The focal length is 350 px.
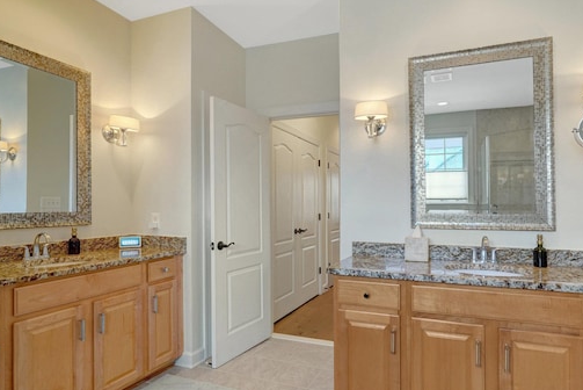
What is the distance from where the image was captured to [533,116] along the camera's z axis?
1950 millimetres

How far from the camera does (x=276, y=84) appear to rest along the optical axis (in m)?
3.43

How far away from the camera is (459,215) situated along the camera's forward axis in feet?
6.91

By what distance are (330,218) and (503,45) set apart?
141 inches

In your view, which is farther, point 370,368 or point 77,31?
point 77,31

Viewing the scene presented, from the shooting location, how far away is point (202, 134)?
9.74 ft

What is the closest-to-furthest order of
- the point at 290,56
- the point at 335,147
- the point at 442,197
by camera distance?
the point at 442,197
the point at 290,56
the point at 335,147

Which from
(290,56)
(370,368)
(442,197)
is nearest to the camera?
(370,368)

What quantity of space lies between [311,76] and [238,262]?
1.84 meters

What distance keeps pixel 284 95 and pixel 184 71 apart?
928 millimetres

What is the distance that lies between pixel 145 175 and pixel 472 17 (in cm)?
270

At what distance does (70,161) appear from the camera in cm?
265

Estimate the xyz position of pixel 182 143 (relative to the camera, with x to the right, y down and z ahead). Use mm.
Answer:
(-861, -408, 2867)

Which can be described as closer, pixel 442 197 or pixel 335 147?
pixel 442 197

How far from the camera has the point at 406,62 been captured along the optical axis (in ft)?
7.51

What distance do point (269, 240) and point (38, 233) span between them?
1.75 meters

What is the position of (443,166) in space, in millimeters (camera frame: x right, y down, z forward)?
(980, -182, 2154)

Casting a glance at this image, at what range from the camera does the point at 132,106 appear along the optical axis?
312cm

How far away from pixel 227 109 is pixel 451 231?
76.7 inches

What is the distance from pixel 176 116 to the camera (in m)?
2.90

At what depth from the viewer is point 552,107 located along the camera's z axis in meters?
1.91

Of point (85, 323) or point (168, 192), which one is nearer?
point (85, 323)

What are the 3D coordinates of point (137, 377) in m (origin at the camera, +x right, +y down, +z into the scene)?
(-1.04, 1.24, 2.39)
